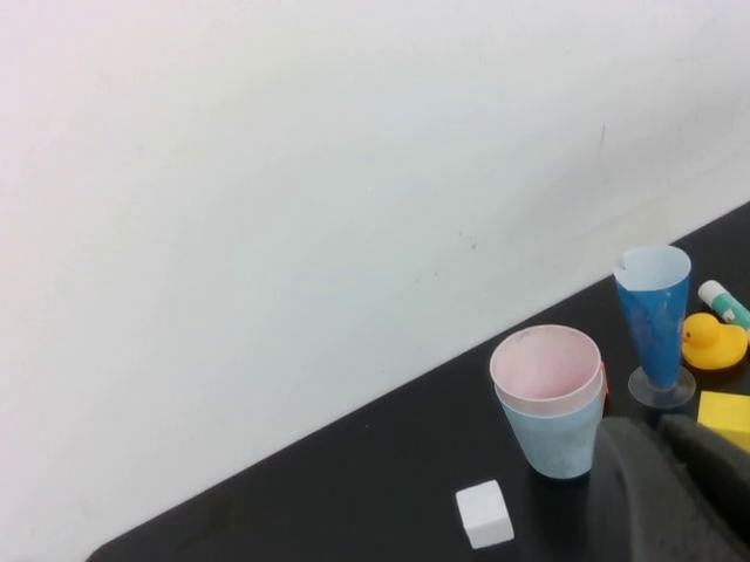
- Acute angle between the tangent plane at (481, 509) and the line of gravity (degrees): 87
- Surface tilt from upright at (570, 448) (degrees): 12
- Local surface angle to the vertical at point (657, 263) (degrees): 58
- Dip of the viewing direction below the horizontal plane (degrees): 32
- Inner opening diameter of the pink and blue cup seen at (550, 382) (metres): 0.069
